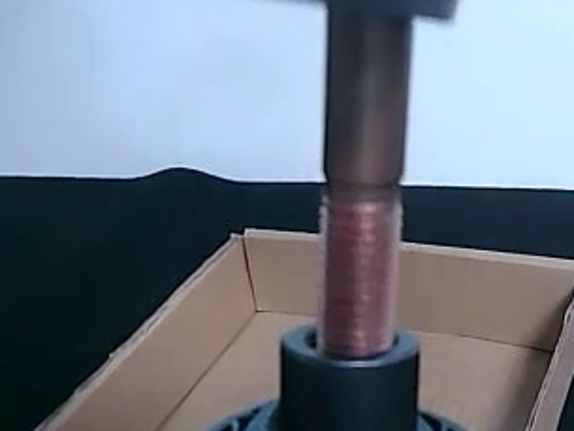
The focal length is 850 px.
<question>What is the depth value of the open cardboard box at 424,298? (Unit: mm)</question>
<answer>363 mm</answer>
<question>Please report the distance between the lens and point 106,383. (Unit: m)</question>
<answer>0.320 m</answer>
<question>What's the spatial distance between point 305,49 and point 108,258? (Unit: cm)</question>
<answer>16.3 cm</answer>
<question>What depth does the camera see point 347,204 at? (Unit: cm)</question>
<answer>10.9 cm</answer>
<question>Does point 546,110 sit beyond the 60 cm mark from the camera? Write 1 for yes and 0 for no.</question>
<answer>0</answer>
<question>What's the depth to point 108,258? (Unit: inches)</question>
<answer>19.3 in</answer>
